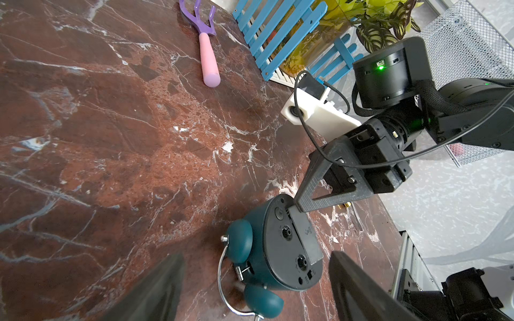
Input: sideways move needed to align with the pink handle, in cm? Reply in plain English.
Output: That's 7.0 cm to the left.
Input: How much approach distance remains between the fingertips and the pink handle, in cm? Reply in plain English.
Output: It's 24.0 cm.
